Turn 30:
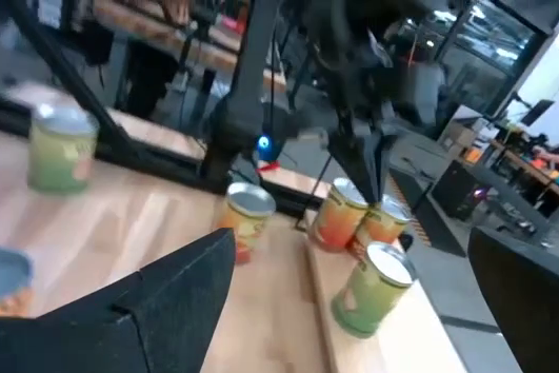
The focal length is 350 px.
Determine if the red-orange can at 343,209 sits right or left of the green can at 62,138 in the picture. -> right
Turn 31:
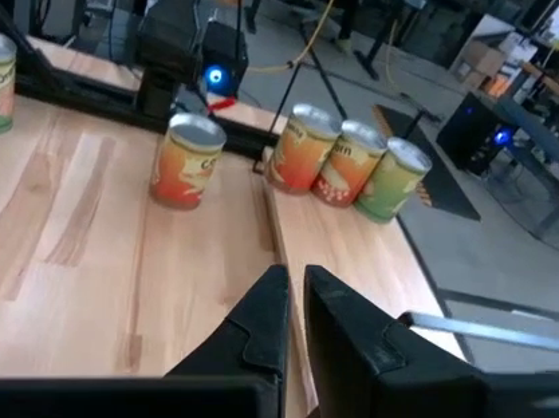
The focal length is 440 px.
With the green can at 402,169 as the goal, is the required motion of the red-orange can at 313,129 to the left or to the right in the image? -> right
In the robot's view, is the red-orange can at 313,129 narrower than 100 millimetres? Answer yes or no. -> Yes
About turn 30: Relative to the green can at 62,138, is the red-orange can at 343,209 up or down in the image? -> down
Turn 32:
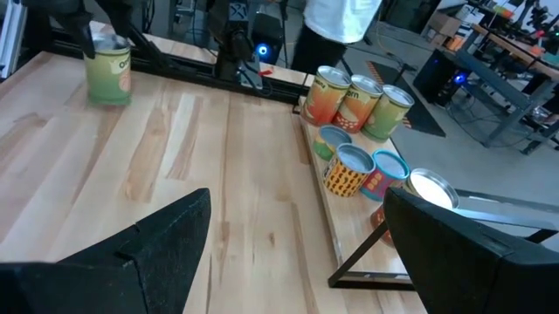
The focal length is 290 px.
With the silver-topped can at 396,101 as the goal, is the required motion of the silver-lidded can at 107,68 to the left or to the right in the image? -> right
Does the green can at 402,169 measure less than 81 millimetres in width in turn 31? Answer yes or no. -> Yes
